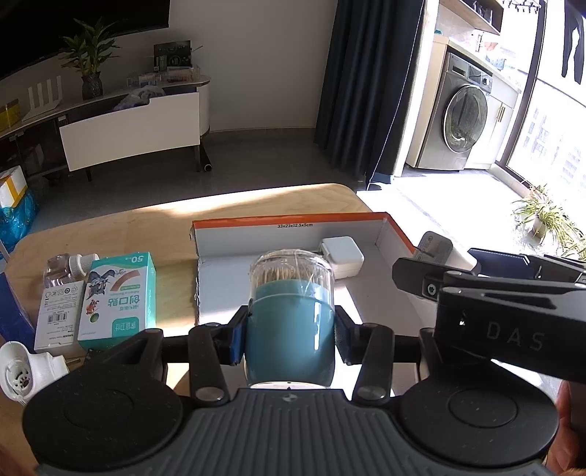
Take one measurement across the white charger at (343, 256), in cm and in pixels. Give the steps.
Physical span ≈ 4.1 cm
Edges: (333, 237), (353, 276)
Span in pixels = √((353 - 333)² + (276 - 237)²) = 44 px
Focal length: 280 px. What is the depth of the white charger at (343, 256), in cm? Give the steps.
Depth = focal length · physical span / span in pixels = 280 · 4.1 / 44 = 26.1 cm
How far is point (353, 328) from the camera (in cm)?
10.5
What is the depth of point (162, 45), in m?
0.815
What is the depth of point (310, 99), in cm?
128.2
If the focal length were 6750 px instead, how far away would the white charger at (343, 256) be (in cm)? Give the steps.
Depth = focal length · physical span / span in pixels = 6750 · 4.1 / 44 = 629.0 cm
